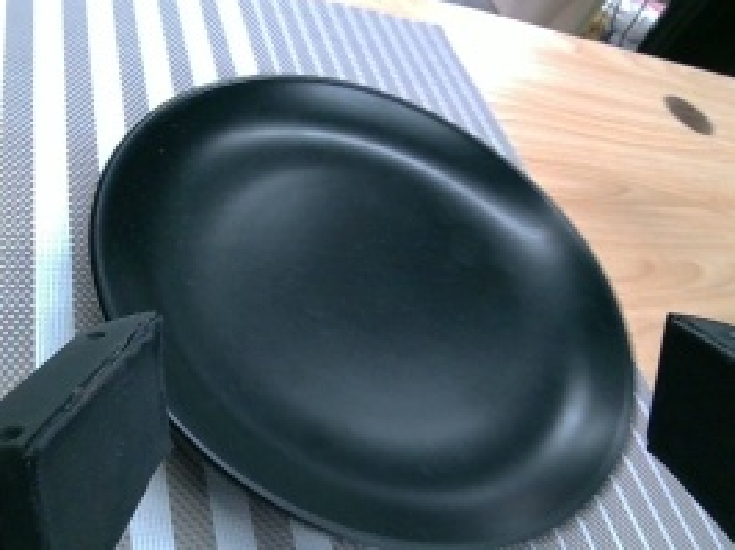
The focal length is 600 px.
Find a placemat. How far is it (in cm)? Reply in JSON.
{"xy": [40, 59], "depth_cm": 25.1}
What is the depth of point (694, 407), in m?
0.082
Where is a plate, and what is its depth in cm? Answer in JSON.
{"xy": [366, 275], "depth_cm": 24.7}
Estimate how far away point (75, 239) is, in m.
0.209
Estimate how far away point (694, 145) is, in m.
0.464
